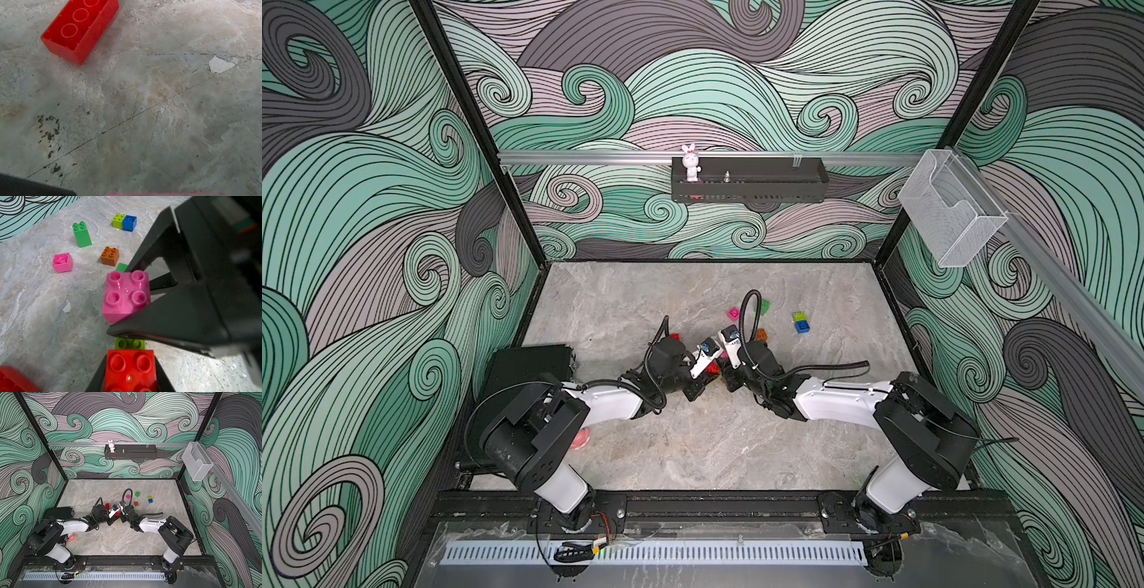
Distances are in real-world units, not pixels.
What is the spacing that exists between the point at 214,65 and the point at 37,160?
0.145 m

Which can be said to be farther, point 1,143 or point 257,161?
point 1,143

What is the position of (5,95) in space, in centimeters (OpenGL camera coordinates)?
(-9.3, 0.3, -21.0)

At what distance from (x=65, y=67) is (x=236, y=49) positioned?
14.3 cm

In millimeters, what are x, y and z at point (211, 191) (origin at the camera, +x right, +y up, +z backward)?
(53, -56, -172)

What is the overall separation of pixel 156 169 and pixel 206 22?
0.410 ft

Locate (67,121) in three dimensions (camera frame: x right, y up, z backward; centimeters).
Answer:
(-4.4, -1.5, -19.8)

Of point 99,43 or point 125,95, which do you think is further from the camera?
point 99,43

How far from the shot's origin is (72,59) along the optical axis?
20.8cm

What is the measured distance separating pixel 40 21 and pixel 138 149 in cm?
13.8

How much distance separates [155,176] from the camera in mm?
179

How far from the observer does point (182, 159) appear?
0.181m

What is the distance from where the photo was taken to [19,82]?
21.2 cm

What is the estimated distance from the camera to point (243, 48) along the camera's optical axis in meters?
0.210

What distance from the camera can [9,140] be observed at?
0.649ft

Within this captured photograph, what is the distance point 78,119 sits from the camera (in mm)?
198

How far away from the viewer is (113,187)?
179 mm

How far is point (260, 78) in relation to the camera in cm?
19.9

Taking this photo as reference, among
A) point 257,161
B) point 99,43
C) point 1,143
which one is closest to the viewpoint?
point 257,161

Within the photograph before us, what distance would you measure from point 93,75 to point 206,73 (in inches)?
3.56

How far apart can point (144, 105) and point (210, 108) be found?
0.050m

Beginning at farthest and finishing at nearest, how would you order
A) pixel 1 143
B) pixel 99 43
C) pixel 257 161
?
pixel 99 43
pixel 1 143
pixel 257 161

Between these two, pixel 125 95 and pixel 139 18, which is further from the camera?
pixel 139 18
